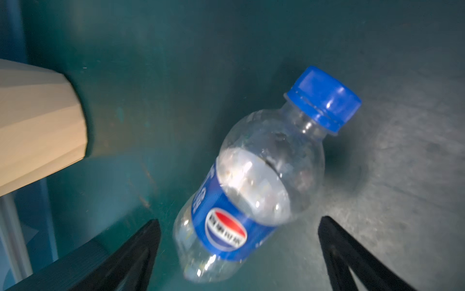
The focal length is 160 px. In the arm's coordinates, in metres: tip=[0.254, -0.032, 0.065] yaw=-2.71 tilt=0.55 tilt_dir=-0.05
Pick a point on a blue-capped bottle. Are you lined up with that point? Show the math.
Blue-capped bottle: pixel (236, 220)
Spot straight below the gripper: (232, 228)
Error right in the image ≈ 0.005 m
Error up in the image ≈ 0.008 m
Image right, in the arm's axes = (cos(yaw), sin(yaw)) = (cos(-2.71), sin(-2.71)) = (-0.908, -0.418)
Image up, in the arm's axes = (-sin(yaw), cos(yaw)) = (0.418, -0.908)
Move = error right × image right + error up × image up = 0.005 × (-0.908, -0.418) + 0.008 × (0.418, -0.908) = (-0.001, -0.009) m
New position = tip + move = (0.254, -0.032) + (-0.001, -0.009) = (0.253, -0.041) m
Length of the move = √((-0.001)² + (-0.009)²) = 0.009 m
Lined up (within 0.02 m)? 0.009 < 0.02, so yes
